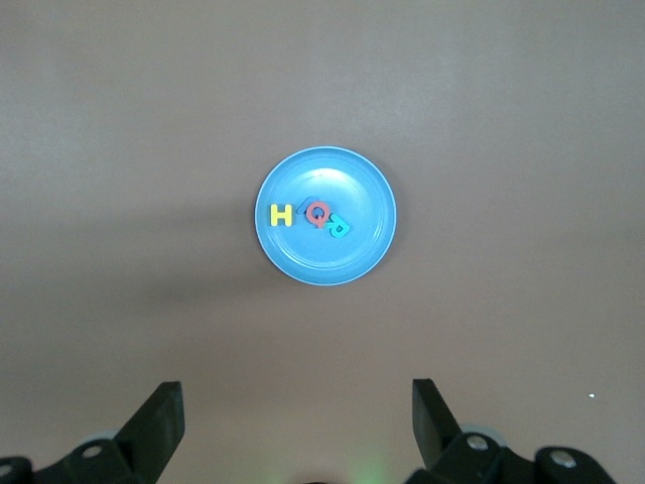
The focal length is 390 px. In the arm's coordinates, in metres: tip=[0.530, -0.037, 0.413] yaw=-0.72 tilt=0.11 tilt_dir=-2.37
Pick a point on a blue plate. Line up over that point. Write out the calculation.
Blue plate: at (326, 207)
Spot straight below the gripper: (316, 223)
Gap right in the image: about 0.014 m
Gap up in the image: about 0.022 m
Image right, in the arm's axes = (cos(yaw), sin(yaw)) = (cos(-0.72), sin(-0.72)) = (0.752, -0.659)
Image up, in the arm's axes = (-sin(yaw), cos(yaw)) = (0.659, 0.752)
Move = gap right * image right + gap up * image up = 0.014 * (0.752, -0.659) + 0.022 * (0.659, 0.752) = (0.025, 0.007) m
Goal = tip + move = (0.530, -0.037) + (0.025, 0.007) = (0.555, -0.030) m
Distance to move = sqrt(0.025^2 + 0.007^2) = 0.026 m
Lined up already (within 0.02 m)? 0.026 >= 0.02, so no
